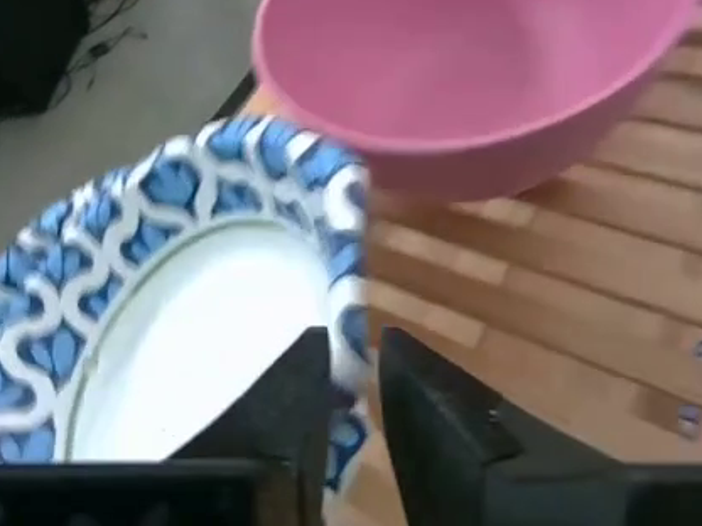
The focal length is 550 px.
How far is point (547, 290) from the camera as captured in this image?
8.14 inches

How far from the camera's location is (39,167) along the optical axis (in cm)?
189.1

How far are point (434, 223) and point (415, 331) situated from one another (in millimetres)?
48

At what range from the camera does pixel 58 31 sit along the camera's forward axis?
209.9 centimetres

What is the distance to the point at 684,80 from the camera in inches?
9.30

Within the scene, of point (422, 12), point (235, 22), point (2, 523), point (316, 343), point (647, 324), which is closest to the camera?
point (2, 523)

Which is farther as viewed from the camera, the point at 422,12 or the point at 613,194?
the point at 422,12

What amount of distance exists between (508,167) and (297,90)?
0.086 m

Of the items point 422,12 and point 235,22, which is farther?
point 235,22

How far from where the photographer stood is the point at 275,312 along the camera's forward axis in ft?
0.555

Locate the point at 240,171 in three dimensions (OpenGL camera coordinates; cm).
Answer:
(-3.7, 3.1, -18.0)

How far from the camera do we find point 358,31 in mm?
244

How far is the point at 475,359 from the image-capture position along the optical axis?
0.200 metres

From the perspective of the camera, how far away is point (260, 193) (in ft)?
0.587

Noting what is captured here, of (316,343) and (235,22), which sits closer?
(316,343)

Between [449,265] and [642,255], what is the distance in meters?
0.068

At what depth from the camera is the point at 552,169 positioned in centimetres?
18.7

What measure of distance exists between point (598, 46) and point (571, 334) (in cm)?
11.4

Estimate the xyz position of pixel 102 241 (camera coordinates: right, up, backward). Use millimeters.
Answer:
(-93, 8, -197)

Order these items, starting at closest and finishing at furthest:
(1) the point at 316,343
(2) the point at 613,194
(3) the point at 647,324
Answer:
(1) the point at 316,343
(3) the point at 647,324
(2) the point at 613,194

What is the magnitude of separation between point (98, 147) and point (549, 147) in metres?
1.981

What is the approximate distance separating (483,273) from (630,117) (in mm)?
93

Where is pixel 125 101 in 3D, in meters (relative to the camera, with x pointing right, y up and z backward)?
(-0.835, 0.597, -1.948)
